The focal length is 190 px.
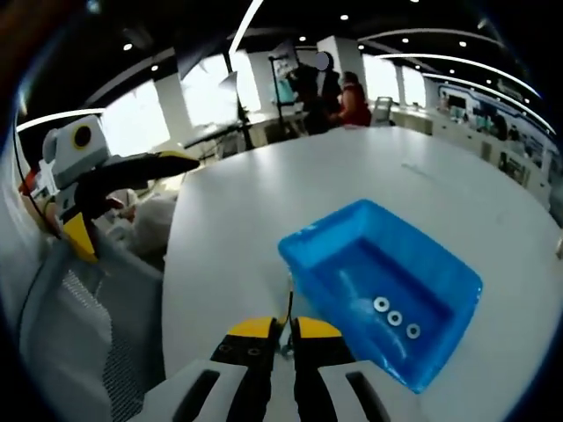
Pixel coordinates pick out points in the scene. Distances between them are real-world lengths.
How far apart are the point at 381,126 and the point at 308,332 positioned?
1989mm

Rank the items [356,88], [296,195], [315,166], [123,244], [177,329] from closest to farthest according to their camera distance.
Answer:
[177,329], [296,195], [315,166], [123,244], [356,88]

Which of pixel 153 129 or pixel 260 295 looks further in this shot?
pixel 153 129

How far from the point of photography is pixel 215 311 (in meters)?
0.179

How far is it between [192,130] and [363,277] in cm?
415.7

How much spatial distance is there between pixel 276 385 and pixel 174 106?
4.325 m

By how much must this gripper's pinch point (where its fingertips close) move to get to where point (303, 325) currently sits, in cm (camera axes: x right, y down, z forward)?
(0.7, -0.8, -3.4)

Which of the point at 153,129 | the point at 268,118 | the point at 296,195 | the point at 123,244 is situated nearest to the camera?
the point at 296,195

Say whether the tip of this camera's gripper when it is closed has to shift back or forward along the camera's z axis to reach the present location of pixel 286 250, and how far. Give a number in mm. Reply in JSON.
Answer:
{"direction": "forward", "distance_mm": 40}

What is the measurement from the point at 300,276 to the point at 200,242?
194 millimetres

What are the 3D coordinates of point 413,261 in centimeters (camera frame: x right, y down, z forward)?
(13.2, 3.6, 15.5)

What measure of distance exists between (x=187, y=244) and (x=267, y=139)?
262.9 centimetres

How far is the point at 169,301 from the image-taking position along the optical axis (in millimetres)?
192

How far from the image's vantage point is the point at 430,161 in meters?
0.413

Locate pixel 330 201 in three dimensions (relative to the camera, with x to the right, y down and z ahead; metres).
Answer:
(0.079, -0.042, 0.310)

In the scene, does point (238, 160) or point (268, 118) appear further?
point (268, 118)

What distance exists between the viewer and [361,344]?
10.6 cm

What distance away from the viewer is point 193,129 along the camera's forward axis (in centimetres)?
318.9

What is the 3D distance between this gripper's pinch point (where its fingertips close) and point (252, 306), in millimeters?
70

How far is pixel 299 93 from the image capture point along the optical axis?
166.6 centimetres

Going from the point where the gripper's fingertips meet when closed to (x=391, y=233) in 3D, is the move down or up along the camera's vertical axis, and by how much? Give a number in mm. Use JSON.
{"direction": "up", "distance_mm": 54}

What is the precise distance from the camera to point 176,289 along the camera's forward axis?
0.208 metres

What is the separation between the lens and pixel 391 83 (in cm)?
321.4

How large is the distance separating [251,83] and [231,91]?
345.7 centimetres

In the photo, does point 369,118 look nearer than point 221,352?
No

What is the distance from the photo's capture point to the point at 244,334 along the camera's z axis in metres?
0.077

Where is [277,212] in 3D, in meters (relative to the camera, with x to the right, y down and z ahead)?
(-0.010, -0.023, 0.309)
